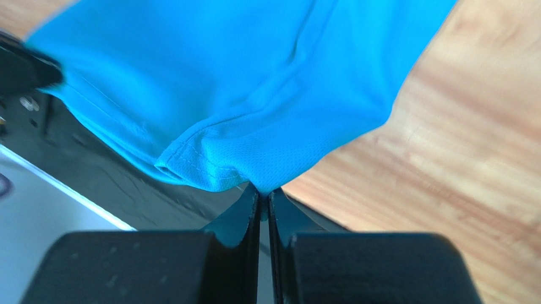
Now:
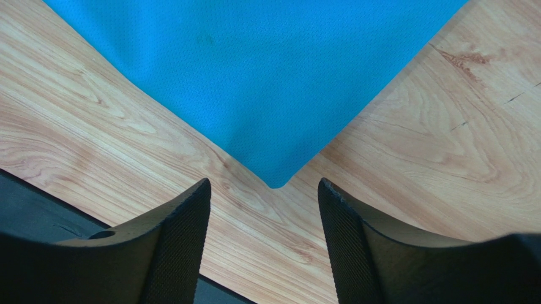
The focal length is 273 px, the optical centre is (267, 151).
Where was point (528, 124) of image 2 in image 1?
out of view
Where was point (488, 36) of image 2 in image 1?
out of view
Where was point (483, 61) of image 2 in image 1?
out of view
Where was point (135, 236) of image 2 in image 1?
on the gripper
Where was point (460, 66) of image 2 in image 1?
out of view
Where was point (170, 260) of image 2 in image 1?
on the gripper
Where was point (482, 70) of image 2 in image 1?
out of view
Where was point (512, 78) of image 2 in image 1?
out of view
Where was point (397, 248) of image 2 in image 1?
on the gripper
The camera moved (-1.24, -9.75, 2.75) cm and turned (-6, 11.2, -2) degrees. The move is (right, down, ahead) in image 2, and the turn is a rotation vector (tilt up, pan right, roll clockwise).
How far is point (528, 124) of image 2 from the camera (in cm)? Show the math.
In image 1: out of view, so can't triangulate
Depth ≈ 14.0 cm
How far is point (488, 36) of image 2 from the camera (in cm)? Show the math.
In image 1: out of view, so can't triangulate
Depth ≈ 12.7 cm
